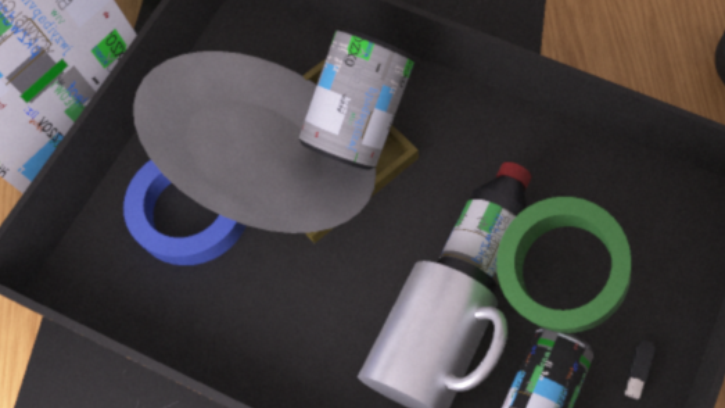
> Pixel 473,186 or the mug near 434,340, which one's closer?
The mug near 434,340
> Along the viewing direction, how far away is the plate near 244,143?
About 718 millimetres
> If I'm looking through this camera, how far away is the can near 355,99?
About 673 millimetres
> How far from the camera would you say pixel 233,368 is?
About 692 millimetres
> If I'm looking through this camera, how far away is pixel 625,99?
About 682 millimetres
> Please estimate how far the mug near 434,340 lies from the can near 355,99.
About 220 millimetres
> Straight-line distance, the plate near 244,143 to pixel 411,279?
About 203 millimetres
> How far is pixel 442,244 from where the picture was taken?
About 715 millimetres
